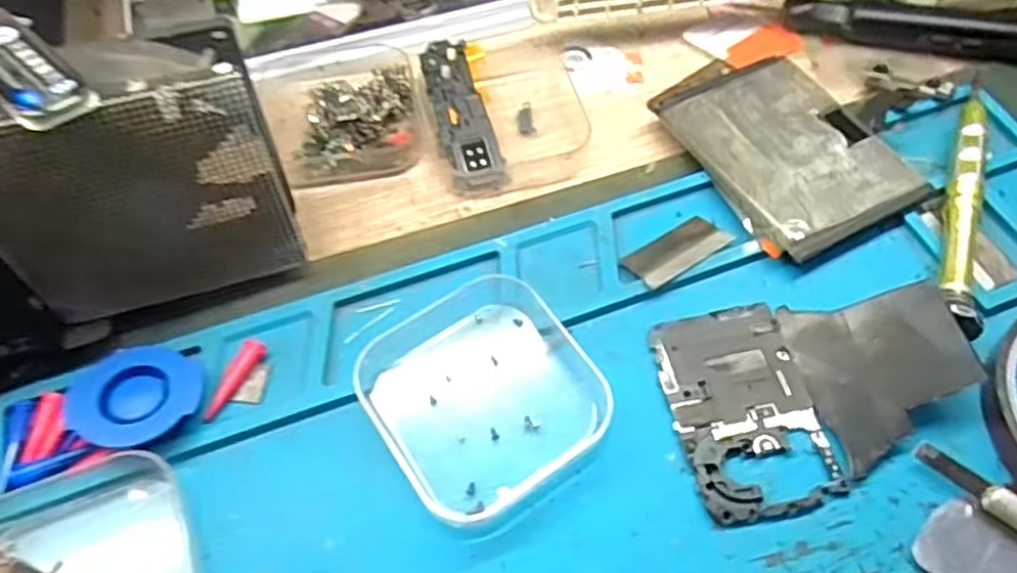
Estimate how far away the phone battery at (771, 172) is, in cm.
27.5
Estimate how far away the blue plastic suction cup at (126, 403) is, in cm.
21.9
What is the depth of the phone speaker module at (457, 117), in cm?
29.0
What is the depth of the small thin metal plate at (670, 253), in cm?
25.5
